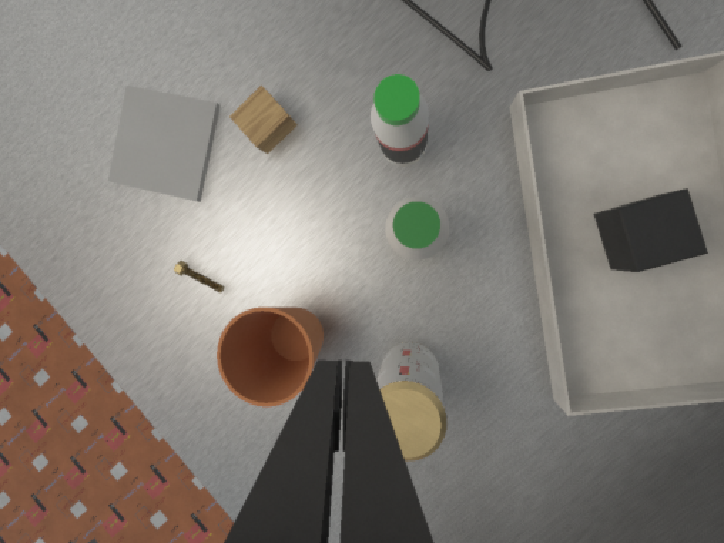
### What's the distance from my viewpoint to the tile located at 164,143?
About 43.7 cm

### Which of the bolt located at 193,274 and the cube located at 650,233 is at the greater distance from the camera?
The bolt

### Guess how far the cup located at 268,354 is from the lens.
About 42.2 cm

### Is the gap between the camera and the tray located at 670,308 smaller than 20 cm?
No

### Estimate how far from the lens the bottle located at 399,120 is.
About 29.1 cm

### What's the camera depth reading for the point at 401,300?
About 42.2 cm

